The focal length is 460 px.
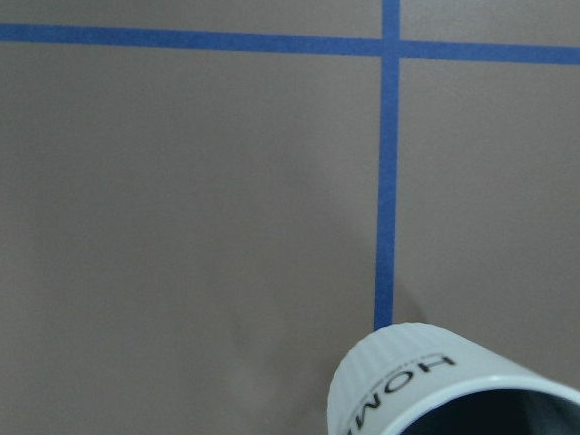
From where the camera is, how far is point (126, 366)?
0.247 metres

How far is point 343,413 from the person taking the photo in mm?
168

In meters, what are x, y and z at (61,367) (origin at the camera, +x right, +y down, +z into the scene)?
(-0.121, 0.079, 0.247)

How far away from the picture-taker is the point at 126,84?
25.2 cm

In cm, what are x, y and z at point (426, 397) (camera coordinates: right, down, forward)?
(4.4, 5.8, 14.7)

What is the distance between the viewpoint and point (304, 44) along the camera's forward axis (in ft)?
0.831

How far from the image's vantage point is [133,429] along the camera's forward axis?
24.5 centimetres

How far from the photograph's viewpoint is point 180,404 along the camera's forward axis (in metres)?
0.246

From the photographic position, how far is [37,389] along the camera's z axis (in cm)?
24.6

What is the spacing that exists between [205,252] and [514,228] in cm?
16.8

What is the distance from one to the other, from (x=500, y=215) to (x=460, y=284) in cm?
4.4

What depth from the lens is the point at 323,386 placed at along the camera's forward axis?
0.808 feet

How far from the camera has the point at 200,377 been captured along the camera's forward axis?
0.246 m

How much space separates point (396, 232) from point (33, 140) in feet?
0.662

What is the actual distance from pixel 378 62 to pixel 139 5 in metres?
0.134

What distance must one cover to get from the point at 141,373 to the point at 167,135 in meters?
0.128

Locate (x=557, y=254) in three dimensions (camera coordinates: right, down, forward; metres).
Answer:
(0.146, 0.020, 0.249)

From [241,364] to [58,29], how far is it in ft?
0.677
